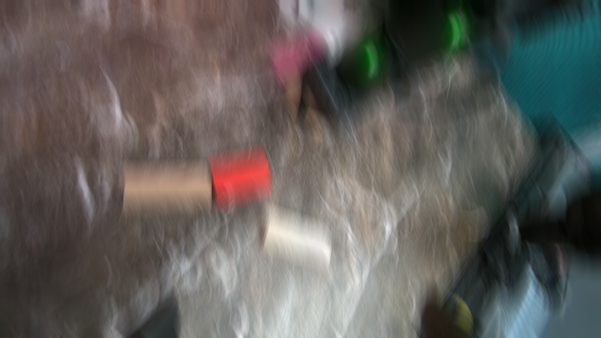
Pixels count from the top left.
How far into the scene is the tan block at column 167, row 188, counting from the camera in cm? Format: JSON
{"answer_cm": 23.6}

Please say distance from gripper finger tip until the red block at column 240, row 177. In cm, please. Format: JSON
{"answer_cm": 18.2}

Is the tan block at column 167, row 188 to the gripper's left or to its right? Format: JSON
{"answer": "left"}

